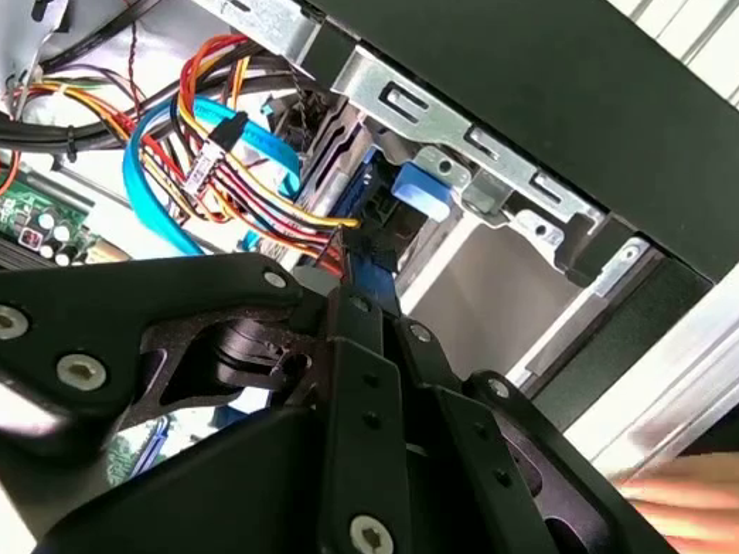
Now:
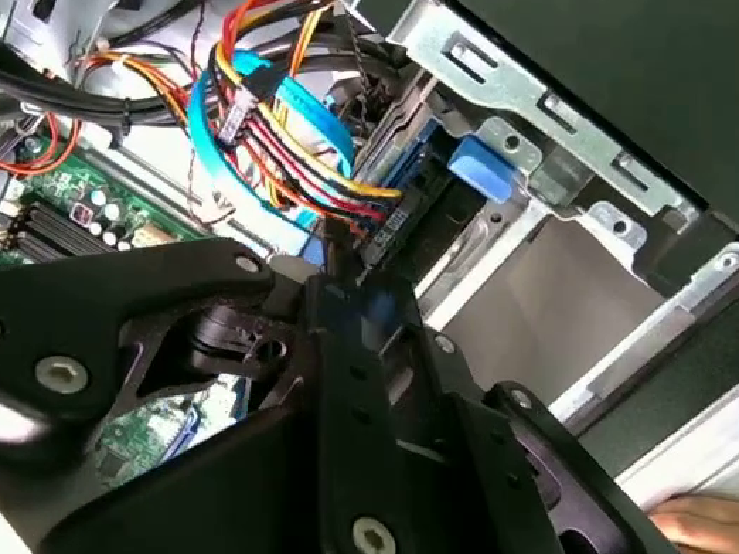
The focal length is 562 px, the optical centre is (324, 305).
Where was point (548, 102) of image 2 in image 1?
[473, 135]
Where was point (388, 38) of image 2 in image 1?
[331, 88]
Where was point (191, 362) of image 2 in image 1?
moved
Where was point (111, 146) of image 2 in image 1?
[53, 168]
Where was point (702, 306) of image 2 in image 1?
[613, 292]
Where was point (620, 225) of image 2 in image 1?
[542, 229]
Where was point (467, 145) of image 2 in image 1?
[407, 171]
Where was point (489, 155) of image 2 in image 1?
[427, 178]
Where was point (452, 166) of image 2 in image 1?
[396, 192]
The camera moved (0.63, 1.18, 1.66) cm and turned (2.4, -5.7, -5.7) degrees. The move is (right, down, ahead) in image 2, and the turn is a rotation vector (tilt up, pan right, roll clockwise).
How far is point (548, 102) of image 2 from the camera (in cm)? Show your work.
Same point in image 1: (473, 135)
Lens distortion: small
Without the rotation = (473, 135) rotated by (-2.4, 5.7, 5.7) degrees = (548, 174)
Parallax in y = 174 - 102 = 72 px
Pixels from centre = 174 - 305 = -131 px
Depth = (focal length × move down - pixels from centre × move ahead) / parallax = (562 × 1.18 - (-131) × 1.66) / 72 = (663.16 - (-217.46)) / 72 = 880.62 / 72 = 12.2 cm
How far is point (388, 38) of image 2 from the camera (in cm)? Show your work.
Same point in image 1: (331, 88)
Lens distortion: small
Without the rotation = (331, 88) rotated by (-2.4, 5.7, 5.7) degrees = (407, 118)
Parallax in y = 118 - 38 = 80 px
Pixels from centre = 118 - 305 = -187 px
Depth = (focal length × move down - pixels from centre × move ahead) / parallax = (562 × 1.18 - (-187) × 1.66) / 80 = (663.16 - (-310.42)) / 80 = 973.58 / 80 = 12.2 cm
